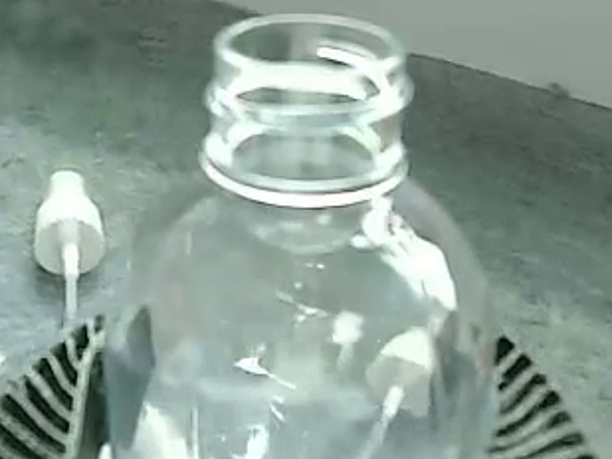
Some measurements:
### What distance separates the spot at (x=46, y=155) from the camera? Use centimeters.
34.7

### Along the viewing direction, how far away is the spot at (x=171, y=48)? Use centimeters.
43.2

### Quick one: depth of the spot at (x=98, y=101)? Use centimeters.
38.3

### What's the distance from my viewpoint to the spot at (x=426, y=153)? Use centimeters.
39.0

### Tell me the distance between the spot at (x=46, y=155) and the spot at (x=529, y=196). Use centimeters.
19.7

### Estimate how far from the lens the spot at (x=559, y=157) is. Use centimeters.
40.3

